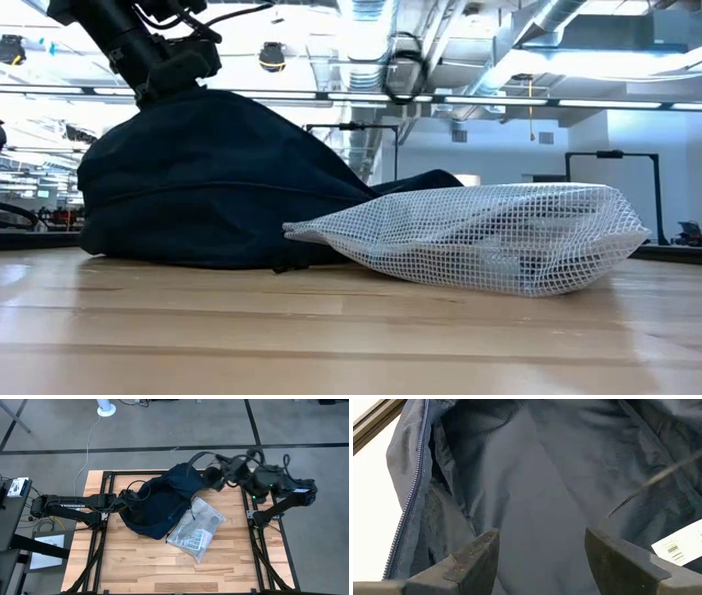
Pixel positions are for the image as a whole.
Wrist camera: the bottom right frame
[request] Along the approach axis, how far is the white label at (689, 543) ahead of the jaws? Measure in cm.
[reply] 10
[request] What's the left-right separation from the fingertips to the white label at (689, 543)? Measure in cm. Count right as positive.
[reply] 16
